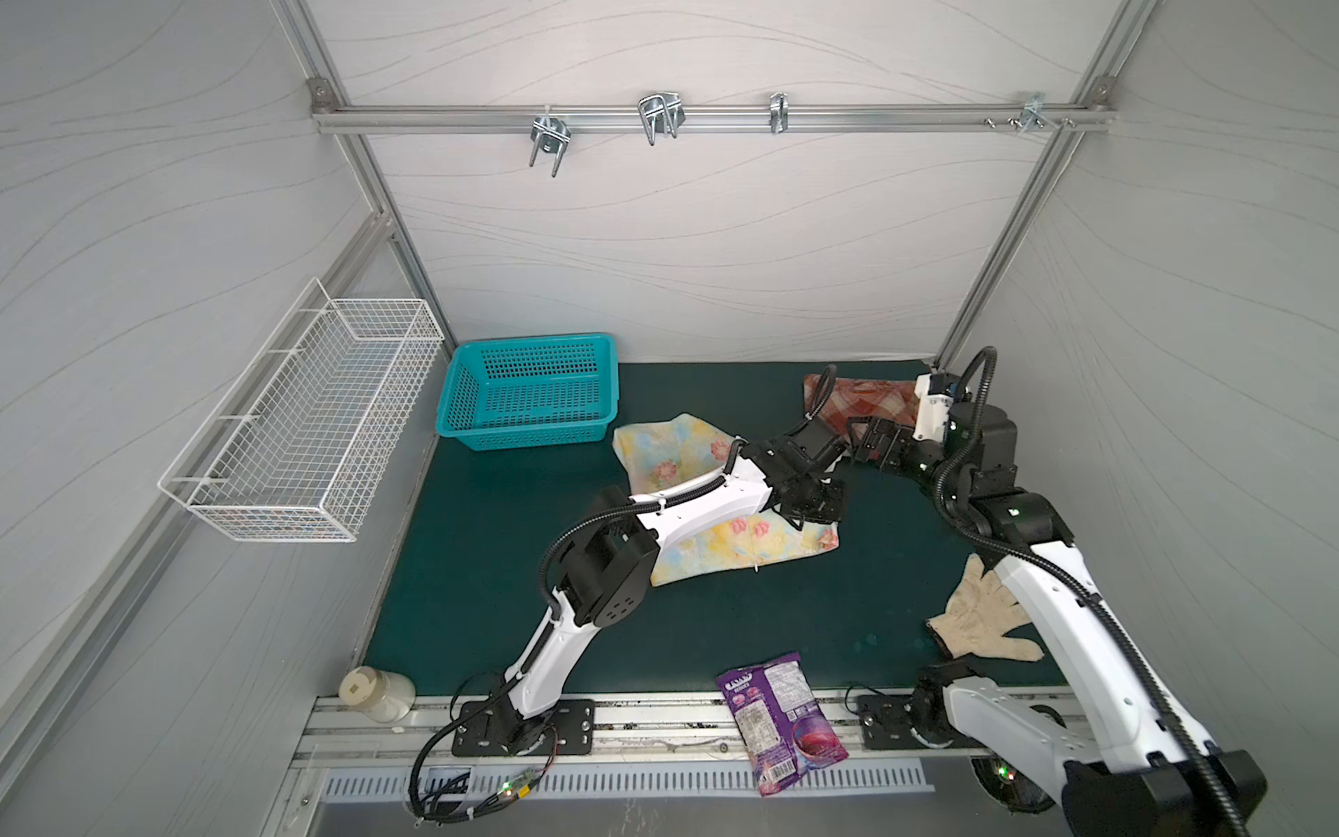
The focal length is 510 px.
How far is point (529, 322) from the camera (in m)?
1.173
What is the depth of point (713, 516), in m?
0.573
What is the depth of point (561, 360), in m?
1.180
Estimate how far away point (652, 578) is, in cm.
88.1
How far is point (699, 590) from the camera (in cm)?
90.2
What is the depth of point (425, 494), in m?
1.026
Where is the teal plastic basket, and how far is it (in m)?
(557, 392), 1.181 m
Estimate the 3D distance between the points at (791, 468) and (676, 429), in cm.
48.2
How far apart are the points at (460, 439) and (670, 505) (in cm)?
64.9
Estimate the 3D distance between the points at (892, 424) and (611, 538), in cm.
38.8
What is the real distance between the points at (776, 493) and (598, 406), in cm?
62.1
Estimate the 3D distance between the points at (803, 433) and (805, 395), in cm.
48.1
